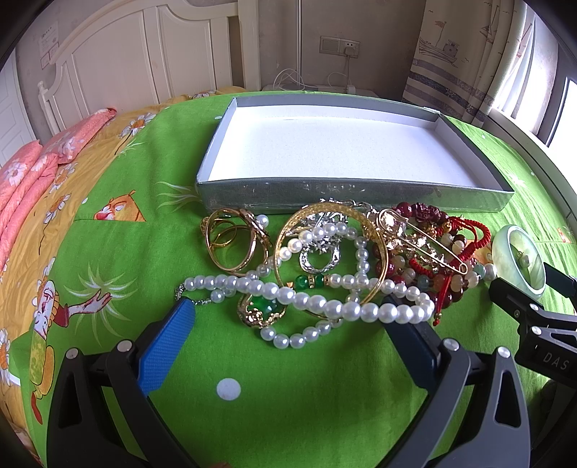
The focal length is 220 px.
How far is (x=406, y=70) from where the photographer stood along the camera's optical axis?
0.721 m

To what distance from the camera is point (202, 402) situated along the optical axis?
8.1 centimetres

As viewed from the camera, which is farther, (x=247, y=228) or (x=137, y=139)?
(x=137, y=139)

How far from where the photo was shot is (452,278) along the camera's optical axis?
0.103 meters

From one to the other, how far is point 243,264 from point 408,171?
173mm

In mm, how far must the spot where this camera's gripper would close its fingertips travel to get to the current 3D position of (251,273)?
28

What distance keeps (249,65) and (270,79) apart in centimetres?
12.0

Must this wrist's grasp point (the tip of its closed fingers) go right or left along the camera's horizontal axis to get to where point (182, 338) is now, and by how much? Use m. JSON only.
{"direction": "left", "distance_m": 0.050}

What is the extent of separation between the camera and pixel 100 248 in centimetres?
13.5

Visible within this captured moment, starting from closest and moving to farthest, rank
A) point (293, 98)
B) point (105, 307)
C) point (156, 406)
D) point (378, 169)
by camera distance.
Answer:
point (156, 406)
point (105, 307)
point (378, 169)
point (293, 98)

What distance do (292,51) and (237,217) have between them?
95.0 centimetres

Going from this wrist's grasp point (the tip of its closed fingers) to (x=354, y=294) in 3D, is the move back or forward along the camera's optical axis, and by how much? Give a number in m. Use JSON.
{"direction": "back", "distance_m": 0.021}

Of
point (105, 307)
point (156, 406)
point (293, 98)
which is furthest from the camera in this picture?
point (293, 98)

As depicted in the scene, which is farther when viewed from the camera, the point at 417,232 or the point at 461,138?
the point at 461,138

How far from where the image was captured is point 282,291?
0.307 feet

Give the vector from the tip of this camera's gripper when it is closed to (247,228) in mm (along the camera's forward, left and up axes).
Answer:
(10, 26, 40)

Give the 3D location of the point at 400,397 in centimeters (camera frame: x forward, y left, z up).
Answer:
(8.0, -5.7, -8.1)

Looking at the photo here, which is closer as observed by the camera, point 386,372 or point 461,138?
point 386,372

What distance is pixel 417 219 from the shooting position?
133 mm

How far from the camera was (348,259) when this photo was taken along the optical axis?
12.7 cm

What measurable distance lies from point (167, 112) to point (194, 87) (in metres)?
0.741

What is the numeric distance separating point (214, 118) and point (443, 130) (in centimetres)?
32.1

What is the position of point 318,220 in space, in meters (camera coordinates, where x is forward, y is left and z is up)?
(0.128, -0.018, 0.009)

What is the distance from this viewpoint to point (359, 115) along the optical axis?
24.4 cm

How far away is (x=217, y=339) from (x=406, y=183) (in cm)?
14.8

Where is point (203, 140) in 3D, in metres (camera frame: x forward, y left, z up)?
(0.220, 0.093, 0.107)

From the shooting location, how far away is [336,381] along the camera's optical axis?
0.291 ft
